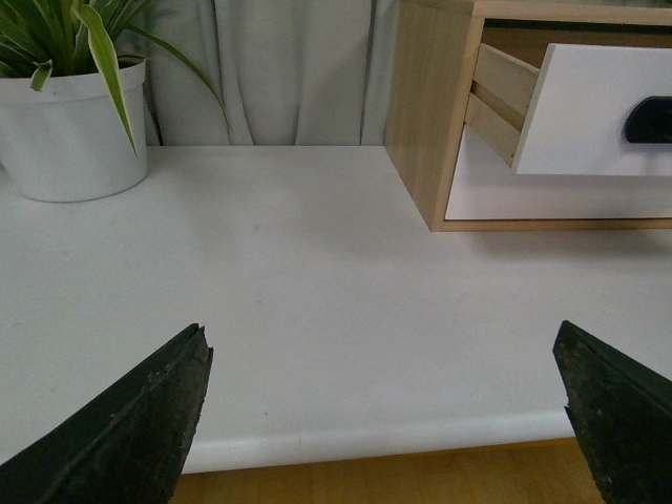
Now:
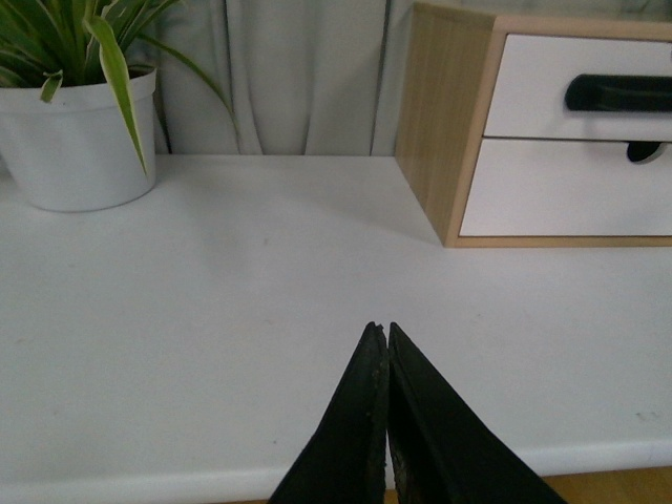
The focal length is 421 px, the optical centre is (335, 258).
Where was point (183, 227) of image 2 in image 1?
[175, 215]
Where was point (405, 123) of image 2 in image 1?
[393, 111]
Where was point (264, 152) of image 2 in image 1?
[255, 143]
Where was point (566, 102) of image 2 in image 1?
hidden
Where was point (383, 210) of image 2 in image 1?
[372, 197]
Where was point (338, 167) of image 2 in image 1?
[328, 156]
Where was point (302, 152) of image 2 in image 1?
[293, 143]
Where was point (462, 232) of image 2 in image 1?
[448, 216]
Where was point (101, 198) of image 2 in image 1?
[93, 188]
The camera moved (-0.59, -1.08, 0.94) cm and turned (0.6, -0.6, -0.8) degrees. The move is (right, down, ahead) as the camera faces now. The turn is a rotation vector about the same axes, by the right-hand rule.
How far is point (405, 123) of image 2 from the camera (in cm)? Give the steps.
Match in image 1: (393, 111)
Lens distortion: small
Corrected for the turn = (393, 111) rotated by (-0.6, 0.6, 0.8) degrees = (399, 117)
Shift in x = 399 - 405 = -6 px, too small to triangulate
Estimated depth ≈ 56.8 cm
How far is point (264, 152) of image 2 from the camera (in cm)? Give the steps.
Match in image 1: (255, 143)
Lens distortion: small
Corrected for the turn = (255, 143) rotated by (-0.6, 0.6, 0.8) degrees = (261, 147)
Shift in y = 147 - 152 = -5 px, too small to triangulate
Estimated depth ≈ 62.3 cm
